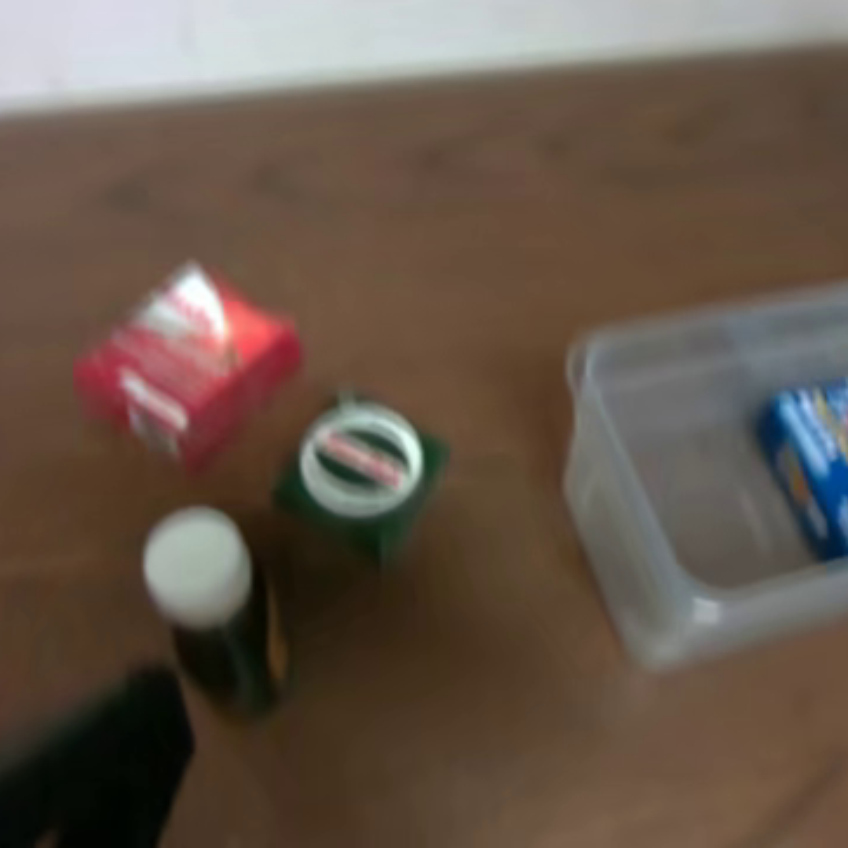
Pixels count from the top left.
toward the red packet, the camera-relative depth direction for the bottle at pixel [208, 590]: farther
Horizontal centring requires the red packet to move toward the right.
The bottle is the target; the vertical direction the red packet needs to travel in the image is down.
